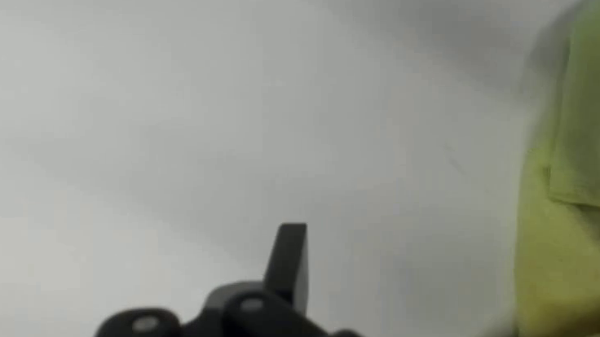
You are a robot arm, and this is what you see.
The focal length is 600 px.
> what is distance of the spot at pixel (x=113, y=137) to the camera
The z-distance from the camera to the spot at pixel (x=113, y=137) is 287 millimeters.
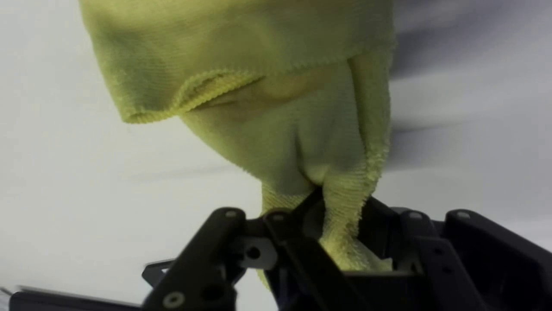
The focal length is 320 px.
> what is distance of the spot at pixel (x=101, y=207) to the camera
The z-distance from the camera to the spot at pixel (x=101, y=207) is 294 millimeters.
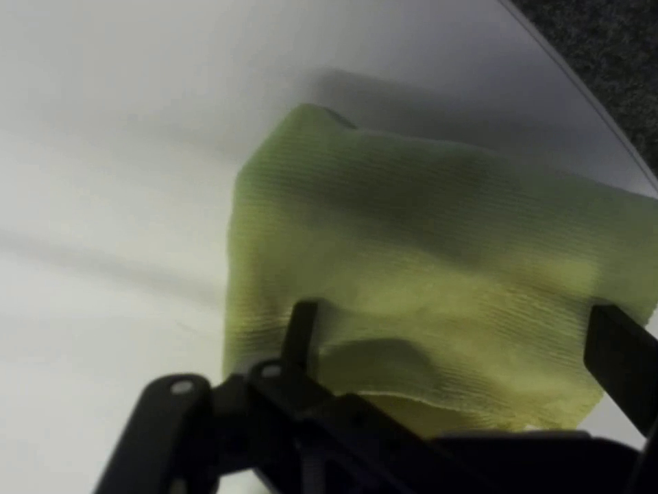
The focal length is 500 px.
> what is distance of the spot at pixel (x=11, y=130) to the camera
The z-distance from the camera to the spot at pixel (x=11, y=130) is 173 millimeters.
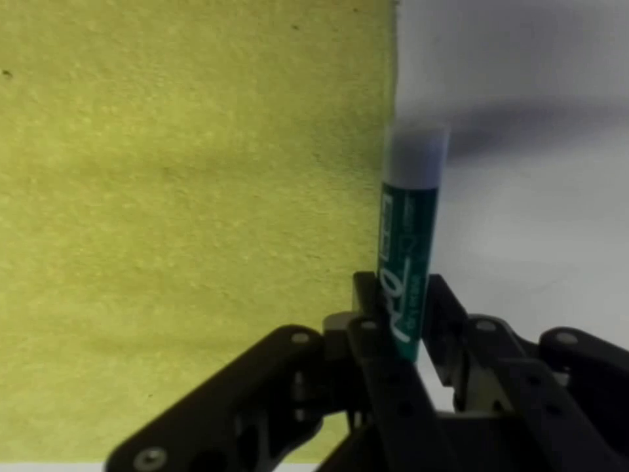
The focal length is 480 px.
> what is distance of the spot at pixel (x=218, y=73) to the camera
The z-distance from the camera to the spot at pixel (x=218, y=73) is 200 millimeters.
